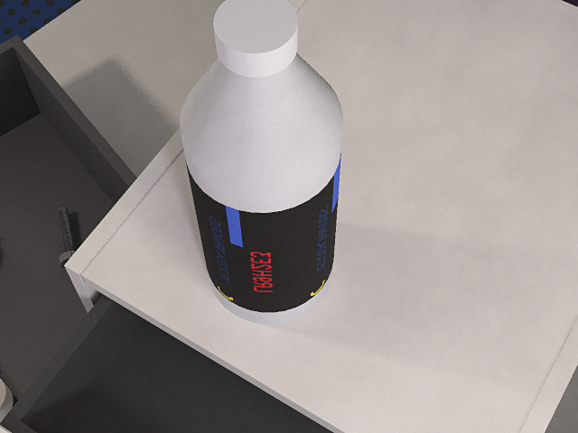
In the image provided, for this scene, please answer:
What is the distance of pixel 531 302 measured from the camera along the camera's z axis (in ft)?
1.551

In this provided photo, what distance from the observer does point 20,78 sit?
99.3cm

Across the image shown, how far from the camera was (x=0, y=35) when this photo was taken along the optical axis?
209.5 cm

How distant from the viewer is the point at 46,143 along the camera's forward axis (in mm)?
1032

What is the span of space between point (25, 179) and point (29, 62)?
0.454 ft

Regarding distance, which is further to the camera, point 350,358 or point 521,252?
point 521,252

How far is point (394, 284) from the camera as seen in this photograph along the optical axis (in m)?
0.479

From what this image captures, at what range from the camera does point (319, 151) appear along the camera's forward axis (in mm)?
355

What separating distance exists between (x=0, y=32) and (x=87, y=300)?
5.721 feet

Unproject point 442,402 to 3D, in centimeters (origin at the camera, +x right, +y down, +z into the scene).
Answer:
(7.6, 9.3, 44.6)

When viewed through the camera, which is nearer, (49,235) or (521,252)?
(521,252)

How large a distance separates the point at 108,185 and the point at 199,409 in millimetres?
469

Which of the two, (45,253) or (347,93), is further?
(45,253)

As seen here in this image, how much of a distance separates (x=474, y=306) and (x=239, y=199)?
0.556 ft

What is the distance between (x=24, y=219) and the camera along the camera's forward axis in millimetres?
981

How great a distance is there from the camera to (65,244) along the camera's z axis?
94.7cm

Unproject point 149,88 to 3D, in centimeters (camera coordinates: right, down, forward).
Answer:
(-16.7, -15.3, 107.4)
